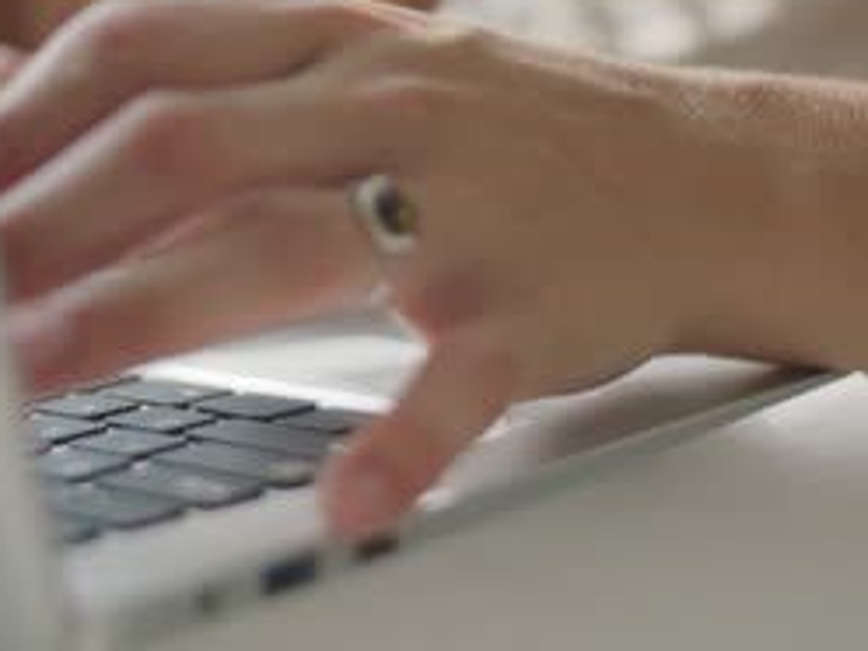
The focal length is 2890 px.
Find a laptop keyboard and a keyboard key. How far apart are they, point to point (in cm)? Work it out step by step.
Laptop keyboard: at (169, 449), depth ≈ 58.4 cm
Keyboard key: at (187, 484), depth ≈ 54.7 cm
Offset in the image plane ≈ 0.5 cm
Depth offset = 58.4 - 54.7 = 3.7 cm
Straight-line distance = √(offset in the image plane² + depth offset²) = √(0.5² + 3.7²) = 3.7 cm
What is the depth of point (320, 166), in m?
0.583
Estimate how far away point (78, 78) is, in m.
0.598
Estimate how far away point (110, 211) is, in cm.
56.6
